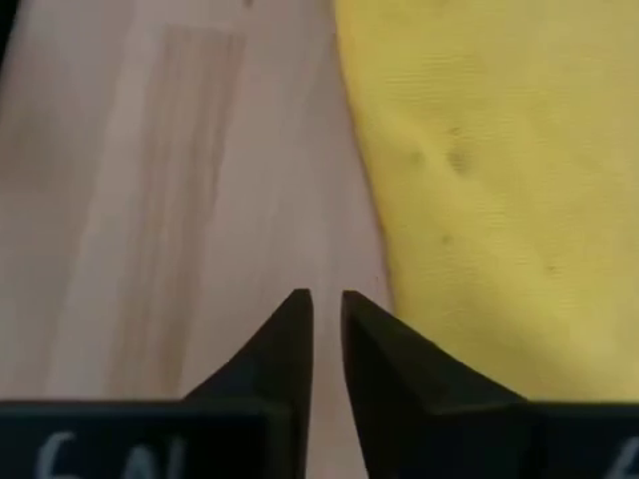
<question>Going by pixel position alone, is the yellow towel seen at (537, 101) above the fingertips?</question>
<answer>yes</answer>
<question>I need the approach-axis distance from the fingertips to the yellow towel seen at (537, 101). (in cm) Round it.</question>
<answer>8 cm</answer>
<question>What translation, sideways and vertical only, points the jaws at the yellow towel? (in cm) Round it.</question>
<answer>8 cm right; 5 cm up</answer>
